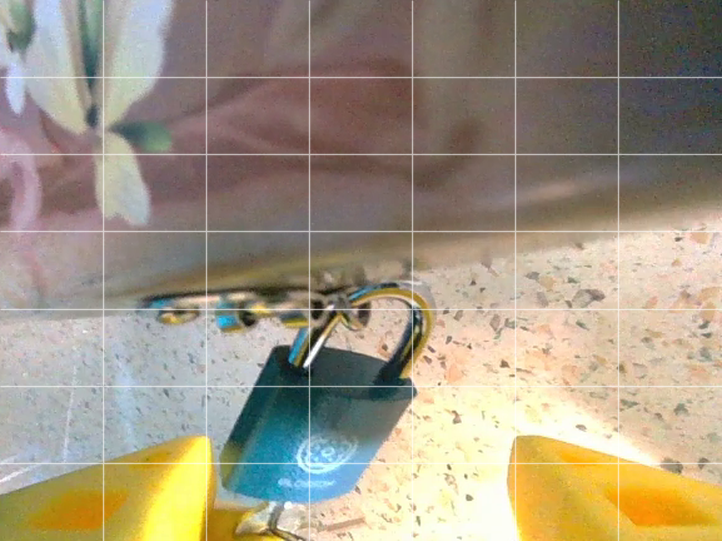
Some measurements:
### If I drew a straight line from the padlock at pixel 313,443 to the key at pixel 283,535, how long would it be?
The actual distance between the padlock at pixel 313,443 and the key at pixel 283,535 is close to 2.4 cm.

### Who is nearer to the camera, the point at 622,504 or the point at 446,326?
In the depth comparison of the point at 622,504 and the point at 446,326, the closer one is the point at 622,504.

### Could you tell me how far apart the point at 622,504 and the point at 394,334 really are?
The vector from the point at 622,504 to the point at 394,334 has a length of 6.7 cm.

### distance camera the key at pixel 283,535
From where the picture was taken, the key at pixel 283,535 is about 9.4 cm away.

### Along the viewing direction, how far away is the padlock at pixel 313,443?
The padlock at pixel 313,443 has a depth from the camera of 8.5 cm.

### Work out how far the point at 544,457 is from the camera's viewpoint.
The point at 544,457 has a depth from the camera of 7.8 cm.

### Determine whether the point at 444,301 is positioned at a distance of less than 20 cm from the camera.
Yes.

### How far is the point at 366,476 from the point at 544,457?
The point at 366,476 and the point at 544,457 are 7.7 cm apart.

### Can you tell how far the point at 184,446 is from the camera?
Relative to the camera, the point at 184,446 sits at a depth of 8.3 cm.

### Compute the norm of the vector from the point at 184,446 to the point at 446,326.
The vector from the point at 184,446 to the point at 446,326 has a length of 6.6 cm.

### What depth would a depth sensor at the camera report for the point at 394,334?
The point at 394,334 lies at roughly 13.0 cm from the camera.

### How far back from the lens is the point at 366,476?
The photo places the point at 366,476 at a depth of 14.4 cm.

